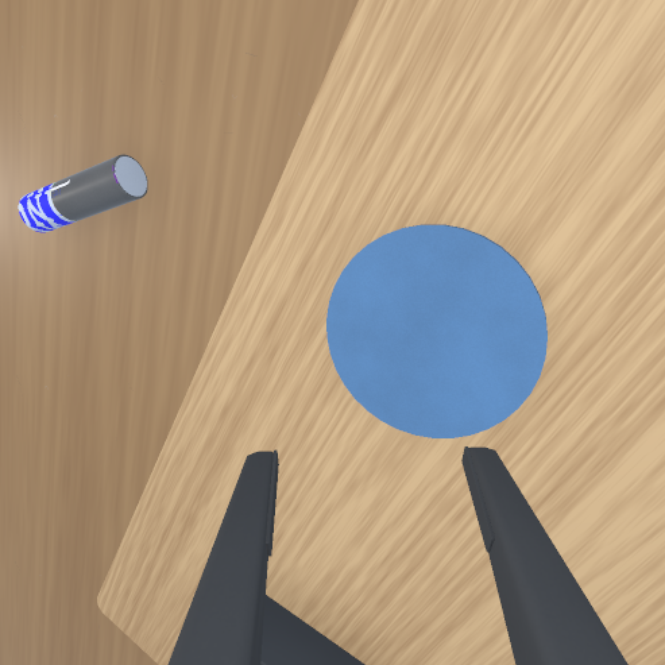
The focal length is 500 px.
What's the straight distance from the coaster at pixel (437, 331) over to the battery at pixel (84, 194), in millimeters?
177 mm.
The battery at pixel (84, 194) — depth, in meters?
0.239 m.
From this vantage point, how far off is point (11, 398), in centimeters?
33.5 cm.
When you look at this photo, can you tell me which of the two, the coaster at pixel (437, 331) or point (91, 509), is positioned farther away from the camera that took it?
Point (91, 509).
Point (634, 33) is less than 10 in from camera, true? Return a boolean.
True
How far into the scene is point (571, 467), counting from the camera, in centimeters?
20.3 cm.
